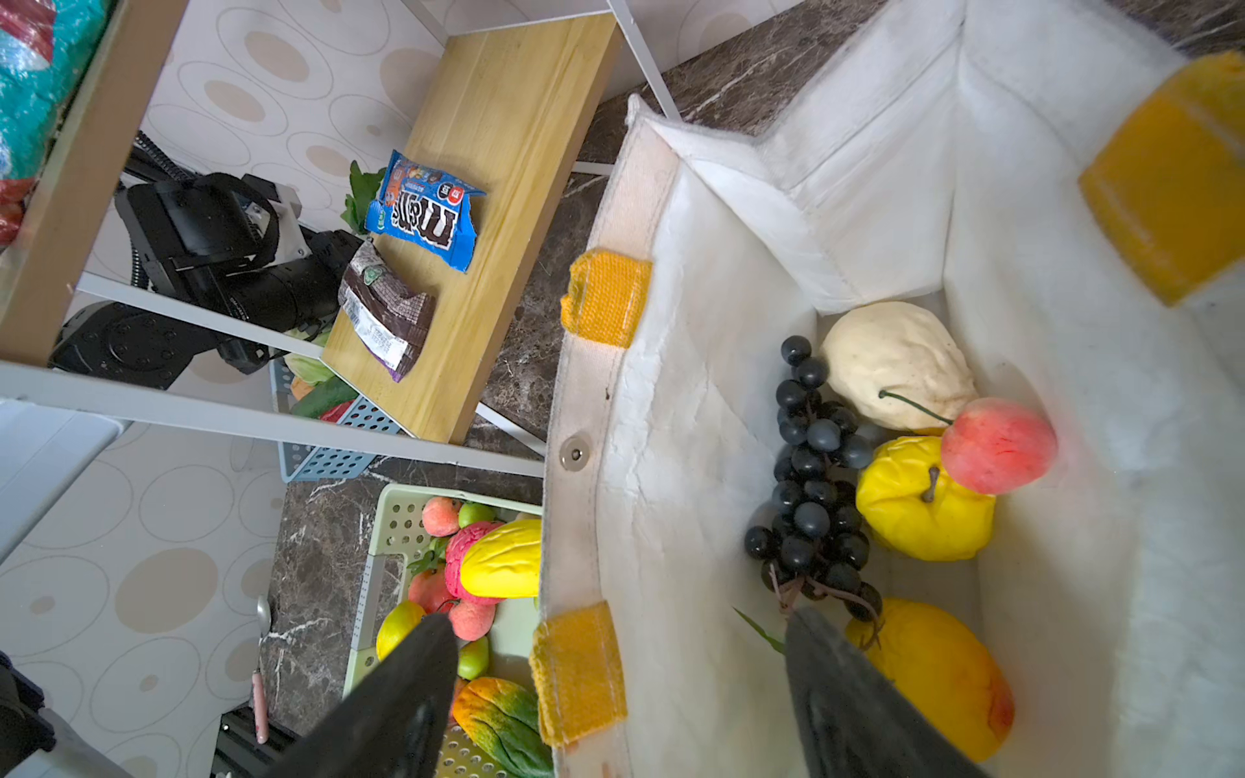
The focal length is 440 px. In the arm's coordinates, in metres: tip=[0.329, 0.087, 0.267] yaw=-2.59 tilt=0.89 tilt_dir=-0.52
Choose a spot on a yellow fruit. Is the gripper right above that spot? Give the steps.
Yellow fruit: at (923, 504)
Going straight down, the gripper lands at: (783, 564)
Gap right in the picture: about 0.071 m
Gap up in the picture: about 0.029 m
Picture right, in the arm's axes = (cos(yaw), sin(yaw)) = (cos(-2.59), sin(-2.59)) = (-0.852, -0.524)
Picture up, in the arm's axes = (-sin(yaw), cos(yaw)) = (0.524, -0.852)
Move = gap right * picture right + gap up * picture up = 0.071 * (-0.852, -0.524) + 0.029 * (0.524, -0.852) = (-0.045, -0.062) m
Goal = tip + move = (0.329, 0.087) + (-0.045, -0.062) = (0.284, 0.025) m
Length of the move = sqrt((-0.045)^2 + (-0.062)^2) = 0.077 m
Lined up (within 0.02 m)? 0.077 >= 0.02, so no
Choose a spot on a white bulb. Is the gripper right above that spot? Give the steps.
White bulb: at (895, 364)
Going straight down, the gripper lands at: (783, 564)
Gap right in the picture: about 0.070 m
Gap up in the picture: about 0.099 m
Picture right, in the arm's axes = (cos(yaw), sin(yaw)) = (cos(-2.59), sin(-2.59)) = (-0.852, -0.524)
Picture up, in the arm's axes = (-sin(yaw), cos(yaw)) = (0.524, -0.852)
Move = gap right * picture right + gap up * picture up = 0.070 * (-0.852, -0.524) + 0.099 * (0.524, -0.852) = (-0.008, -0.121) m
Goal = tip + move = (0.329, 0.087) + (-0.008, -0.121) = (0.321, -0.034) m
Length of the move = sqrt((-0.008)^2 + (-0.121)^2) = 0.121 m
Lined up (within 0.02 m)? 0.121 >= 0.02, so no
